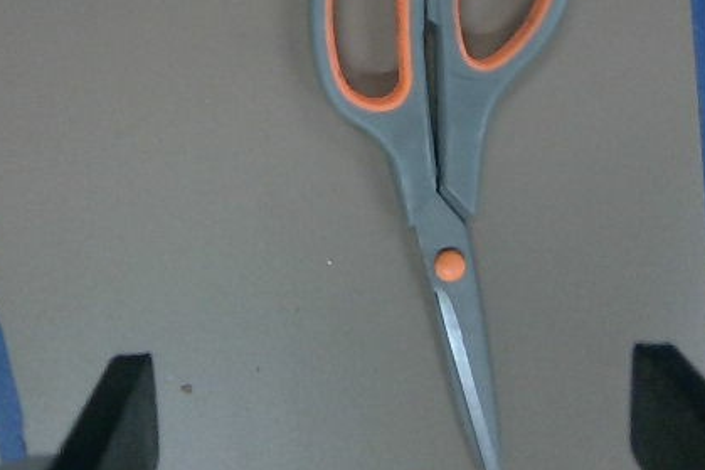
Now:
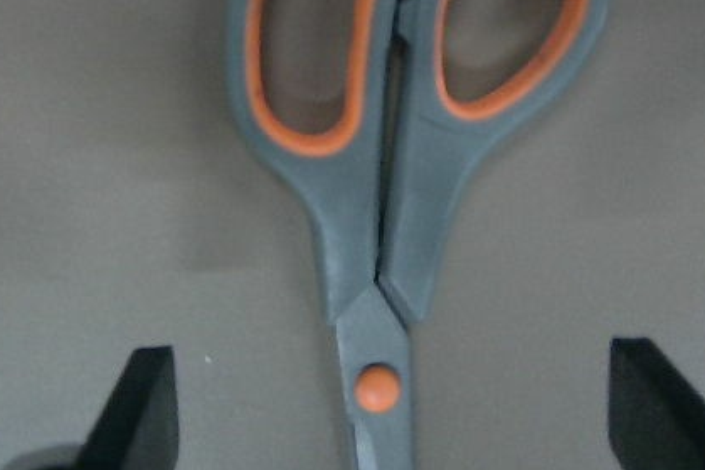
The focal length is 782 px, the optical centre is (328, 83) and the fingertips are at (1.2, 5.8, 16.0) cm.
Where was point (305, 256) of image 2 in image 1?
[386, 180]
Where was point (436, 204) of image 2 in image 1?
[471, 132]
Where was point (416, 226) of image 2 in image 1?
[460, 149]
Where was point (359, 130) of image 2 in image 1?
[411, 89]
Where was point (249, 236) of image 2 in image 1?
[345, 172]
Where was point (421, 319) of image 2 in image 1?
[473, 213]
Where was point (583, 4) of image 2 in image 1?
out of view
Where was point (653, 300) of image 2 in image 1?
[637, 178]
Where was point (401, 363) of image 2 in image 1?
[464, 246]
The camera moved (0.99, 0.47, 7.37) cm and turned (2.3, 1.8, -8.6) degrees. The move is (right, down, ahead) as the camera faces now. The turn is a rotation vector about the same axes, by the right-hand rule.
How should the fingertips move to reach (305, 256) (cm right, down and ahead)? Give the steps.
Same point in image 1: (386, 180)
Lens distortion: small
Corrected for the turn = (386, 180) rotated by (-2.3, -1.8, 8.6) degrees = (344, 218)
Disparity in x = 344 - 305 = 39 px
Pixels from centre = 344 - 328 = 16 px
Depth = (focal length × move right - pixels from centre × move ahead) / disparity = (782 × 0.99 - 16 × 7.37) / 39 = (774.18 - 117.92) / 39 = 656.26 / 39 = 16.8 cm
Right of the camera = (x - centre x) × depth / focal length = (305 - 328) × 16.8 / 782 = -0.5 cm
Down from the camera = (y - centre y) × depth / focal length = (256 - 83) × 16.8 / 782 = 3.7 cm
From the fingertips = (right, down, depth) - fingertips = (-0.5, 3.7, 16.8) - (1.2, 5.8, 16.0) = (-1.7, -2.1, 0.8) cm
Between the fingers? no
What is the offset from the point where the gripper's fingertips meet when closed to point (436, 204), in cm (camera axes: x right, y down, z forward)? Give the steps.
Same point in image 1: (471, 132)
Lens distortion: small
Corrected for the turn = (471, 132) rotated by (-2.3, -1.8, 8.6) degrees = (435, 182)
Disparity in y = 182 - 204 = -22 px
Pixels from centre = 182 - 83 = 99 px
Depth = (focal length × move down - pixels from centre × move ahead) / disparity = (782 × 0.47 - 99 × 7.37) / (-22) = (367.54 - 729.63) / (-22) = -362.09 / (-22) = 16.5 cm
Right of the camera = (x - centre x) × depth / focal length = (436 - 328) × 16.5 / 782 = 2.3 cm
Down from the camera = (y - centre y) × depth / focal length = (204 - 83) × 16.5 / 782 = 2.6 cm
From the fingertips = (right, down, depth) - fingertips = (2.3, 2.6, 16.5) - (1.2, 5.8, 16.0) = (1.1, -3.2, 0.5) cm
Between the fingers? no
